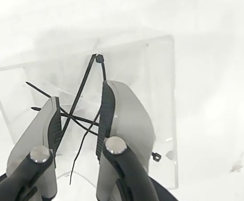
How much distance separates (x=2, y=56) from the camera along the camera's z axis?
12.8cm

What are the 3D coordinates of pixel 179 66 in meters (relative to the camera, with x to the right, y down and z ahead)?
(0.036, -0.022, 0.146)

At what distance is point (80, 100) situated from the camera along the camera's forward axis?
0.485 feet

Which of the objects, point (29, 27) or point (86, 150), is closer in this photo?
point (29, 27)

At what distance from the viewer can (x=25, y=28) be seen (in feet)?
0.405

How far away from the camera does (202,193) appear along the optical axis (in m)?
0.194

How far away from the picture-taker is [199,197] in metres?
0.196

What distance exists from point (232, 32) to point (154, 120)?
71 mm

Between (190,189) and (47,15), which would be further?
(190,189)

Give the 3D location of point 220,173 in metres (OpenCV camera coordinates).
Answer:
(0.077, 0.057, 0.186)

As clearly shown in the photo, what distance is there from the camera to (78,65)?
138 millimetres

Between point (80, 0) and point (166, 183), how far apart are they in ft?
0.507

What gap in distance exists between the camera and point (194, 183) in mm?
188

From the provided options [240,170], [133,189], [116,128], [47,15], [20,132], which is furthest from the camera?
[240,170]

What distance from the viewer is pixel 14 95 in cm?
14.0

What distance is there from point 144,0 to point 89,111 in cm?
7.8
